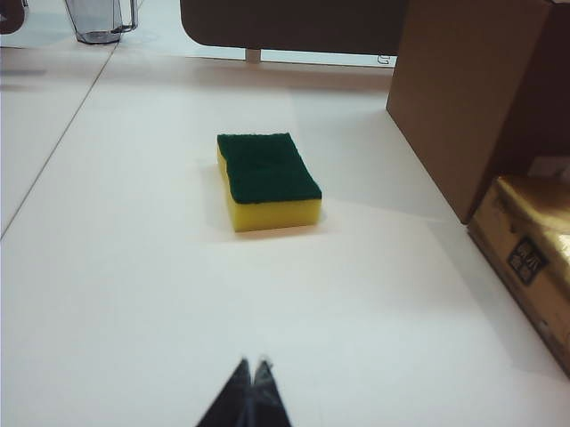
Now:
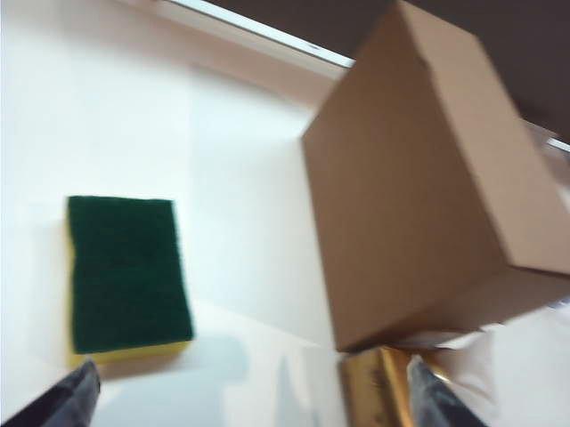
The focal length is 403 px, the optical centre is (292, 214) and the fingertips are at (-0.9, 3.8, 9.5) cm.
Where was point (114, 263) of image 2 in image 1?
[254, 164]
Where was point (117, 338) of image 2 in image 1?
[264, 196]
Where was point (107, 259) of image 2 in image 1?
[249, 162]
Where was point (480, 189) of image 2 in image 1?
out of view
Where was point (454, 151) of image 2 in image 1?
out of view
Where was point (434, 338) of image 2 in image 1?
[555, 165]
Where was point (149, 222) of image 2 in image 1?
[275, 145]
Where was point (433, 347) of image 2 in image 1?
[557, 174]
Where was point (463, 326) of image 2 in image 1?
out of view
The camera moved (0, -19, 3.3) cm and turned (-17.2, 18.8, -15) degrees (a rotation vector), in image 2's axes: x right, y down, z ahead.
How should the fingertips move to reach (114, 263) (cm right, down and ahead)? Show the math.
In image 1: (254, 164)
Lens distortion: small
With the camera's turn undone = (254, 164) rotated by (17.2, -18.8, 15) degrees = (136, -8)
Disparity in y = -8 - 263 = -271 px
Pixels from centre = -8 - 214 = -222 px
Depth = (focal length * move down - pixels from centre * move ahead) / disparity = (403 * (-19) - (-222) * 3.3) / (-271) = (-7657 - (-732.6)) / (-271) = -6924.4 / (-271) = 25.6 cm
Right of the camera = (x - centre x) * depth / focal length = (114 - 292) * 25.6 / 403 = -11.3 cm
Down from the camera = (y - centre y) * depth / focal length = (263 - 214) * 25.6 / 403 = 3.1 cm
Offset = (right, down, depth) - fingertips = (-11.3, 3.1, 25.6) - (-0.9, 3.8, 9.5) = (-10.4, -0.7, 16.1) cm
Between the fingers? no
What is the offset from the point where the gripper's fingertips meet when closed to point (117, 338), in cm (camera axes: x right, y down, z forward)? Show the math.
In image 1: (264, 196)
Lens distortion: small
With the camera's turn undone = (264, 196) rotated by (17.2, -18.8, 15) degrees = (141, 36)
Disparity in y = 36 - 338 = -302 px
Pixels from centre = 36 - 214 = -178 px
Depth = (focal length * move down - pixels from centre * move ahead) / disparity = (403 * (-19) - (-178) * 3.3) / (-302) = (-7657 - (-587.4)) / (-302) = -7069.6 / (-302) = 23.4 cm
Right of the camera = (x - centre x) * depth / focal length = (117 - 292) * 23.4 / 403 = -10.2 cm
Down from the camera = (y - centre y) * depth / focal length = (338 - 214) * 23.4 / 403 = 7.2 cm
Offset = (right, down, depth) - fingertips = (-10.2, 7.2, 23.4) - (-0.9, 3.8, 9.5) = (-9.3, 3.4, 13.9) cm
Between the fingers? no
